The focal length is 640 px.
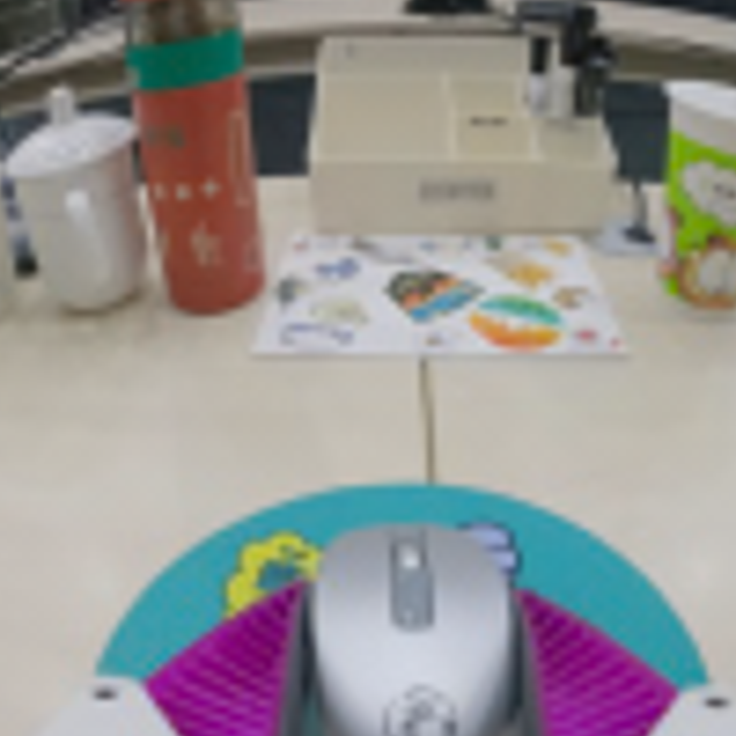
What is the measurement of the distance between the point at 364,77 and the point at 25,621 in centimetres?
44.3

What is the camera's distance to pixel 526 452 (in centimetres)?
28.7

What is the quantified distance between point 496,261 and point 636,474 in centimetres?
19.6

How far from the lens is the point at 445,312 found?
37.6cm

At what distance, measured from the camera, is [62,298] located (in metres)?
0.384

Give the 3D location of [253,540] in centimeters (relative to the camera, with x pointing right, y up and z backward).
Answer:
(-4.6, -6.9, -25.0)

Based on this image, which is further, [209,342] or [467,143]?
[467,143]

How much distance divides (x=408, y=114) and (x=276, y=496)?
31.5 centimetres

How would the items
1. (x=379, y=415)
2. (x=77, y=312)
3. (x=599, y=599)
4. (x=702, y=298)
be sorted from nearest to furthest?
(x=599, y=599) → (x=379, y=415) → (x=702, y=298) → (x=77, y=312)

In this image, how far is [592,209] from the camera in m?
0.438

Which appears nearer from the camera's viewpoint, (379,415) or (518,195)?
(379,415)

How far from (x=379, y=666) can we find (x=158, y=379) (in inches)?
9.86

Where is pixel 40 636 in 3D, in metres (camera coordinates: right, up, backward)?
(-0.132, -0.107, -0.215)

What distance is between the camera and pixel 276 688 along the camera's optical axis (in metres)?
0.108

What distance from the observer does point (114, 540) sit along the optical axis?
0.834 feet

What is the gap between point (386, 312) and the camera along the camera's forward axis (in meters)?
0.378

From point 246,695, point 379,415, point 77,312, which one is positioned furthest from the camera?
point 77,312

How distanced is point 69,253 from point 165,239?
0.207 feet

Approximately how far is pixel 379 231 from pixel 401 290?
0.250 ft

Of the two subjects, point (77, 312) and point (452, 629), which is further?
point (77, 312)

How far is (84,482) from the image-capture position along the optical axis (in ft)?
0.921

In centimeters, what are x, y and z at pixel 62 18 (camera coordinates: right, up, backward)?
(-234.6, 258.1, -389.9)

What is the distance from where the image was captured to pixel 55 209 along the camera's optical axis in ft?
1.099
